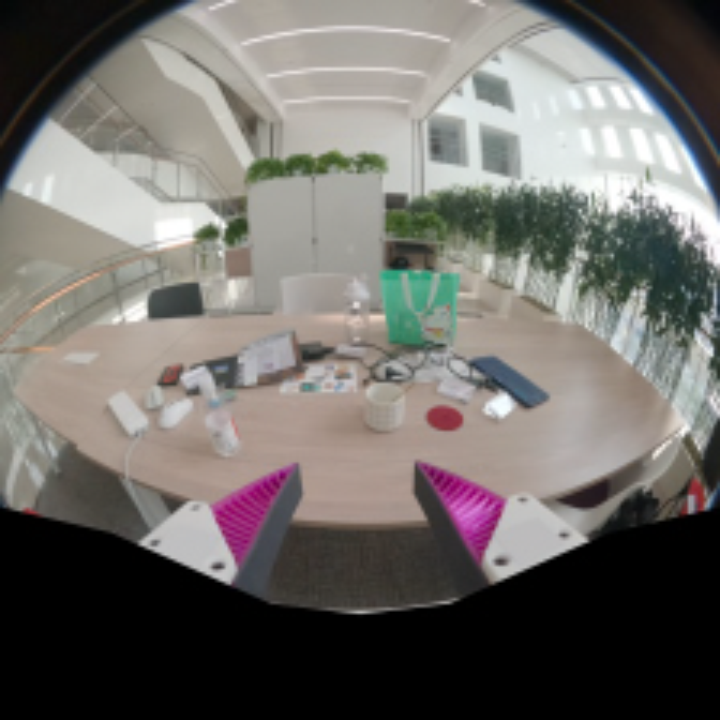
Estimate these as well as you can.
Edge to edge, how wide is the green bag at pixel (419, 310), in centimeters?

24.0 cm

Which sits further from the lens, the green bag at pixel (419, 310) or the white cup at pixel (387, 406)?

the green bag

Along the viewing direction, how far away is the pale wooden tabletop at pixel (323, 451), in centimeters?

54.5 cm

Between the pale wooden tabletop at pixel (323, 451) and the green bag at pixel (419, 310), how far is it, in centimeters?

57.4 cm

